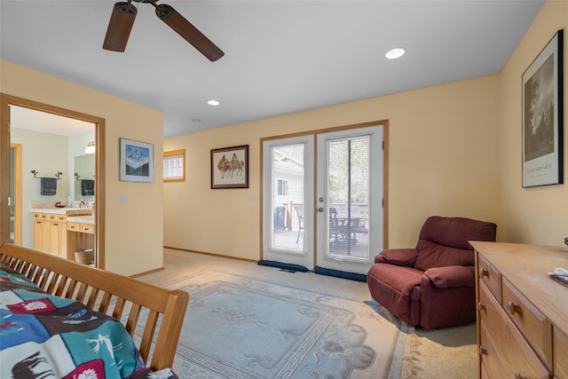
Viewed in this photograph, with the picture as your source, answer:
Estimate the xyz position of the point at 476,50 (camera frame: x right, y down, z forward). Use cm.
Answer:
(168, -122, 225)

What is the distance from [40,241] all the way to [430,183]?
6.32 m

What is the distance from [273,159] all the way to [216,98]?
50.2 inches

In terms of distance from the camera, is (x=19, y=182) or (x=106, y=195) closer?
(x=106, y=195)

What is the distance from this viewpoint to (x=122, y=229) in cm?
339

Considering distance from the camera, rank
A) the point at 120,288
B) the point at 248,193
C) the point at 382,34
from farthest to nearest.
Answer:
the point at 248,193, the point at 382,34, the point at 120,288

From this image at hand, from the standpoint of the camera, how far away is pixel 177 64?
8.11 feet

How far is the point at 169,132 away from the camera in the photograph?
510 cm

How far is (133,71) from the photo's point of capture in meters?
2.62

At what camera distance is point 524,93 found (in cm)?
202

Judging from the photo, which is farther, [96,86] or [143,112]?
[143,112]

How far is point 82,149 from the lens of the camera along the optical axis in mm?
5055

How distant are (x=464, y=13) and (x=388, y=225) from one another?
2214 mm

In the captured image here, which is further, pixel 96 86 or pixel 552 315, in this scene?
pixel 96 86

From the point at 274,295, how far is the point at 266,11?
2654mm

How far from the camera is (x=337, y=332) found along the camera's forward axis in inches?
82.2

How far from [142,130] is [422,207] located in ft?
12.6

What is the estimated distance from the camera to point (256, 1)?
1674 millimetres

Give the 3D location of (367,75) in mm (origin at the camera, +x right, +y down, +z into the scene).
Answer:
(887, -1211, 2715)

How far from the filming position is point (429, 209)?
9.92 ft

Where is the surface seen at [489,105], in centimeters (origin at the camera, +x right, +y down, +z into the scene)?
(218, -89, 272)

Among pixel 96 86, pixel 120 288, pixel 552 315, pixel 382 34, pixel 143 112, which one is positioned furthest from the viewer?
pixel 143 112

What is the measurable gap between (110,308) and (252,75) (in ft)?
9.04
